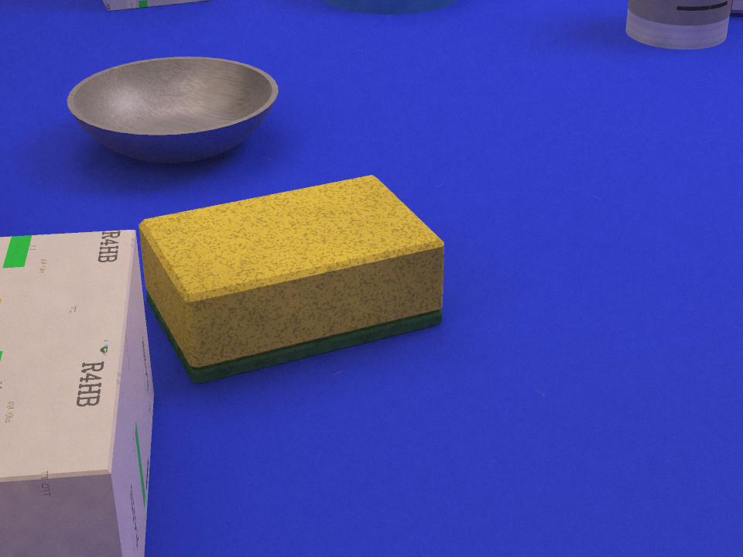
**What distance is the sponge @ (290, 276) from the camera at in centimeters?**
44.3

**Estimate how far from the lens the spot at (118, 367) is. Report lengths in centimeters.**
33.9

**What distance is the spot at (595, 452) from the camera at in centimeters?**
41.4

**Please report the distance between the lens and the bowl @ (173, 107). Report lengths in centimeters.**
65.7

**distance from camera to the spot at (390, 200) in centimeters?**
49.3

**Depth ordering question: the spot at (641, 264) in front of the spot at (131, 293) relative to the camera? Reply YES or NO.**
NO

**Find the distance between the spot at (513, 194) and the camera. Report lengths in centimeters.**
58.1

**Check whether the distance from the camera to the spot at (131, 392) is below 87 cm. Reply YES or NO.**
YES

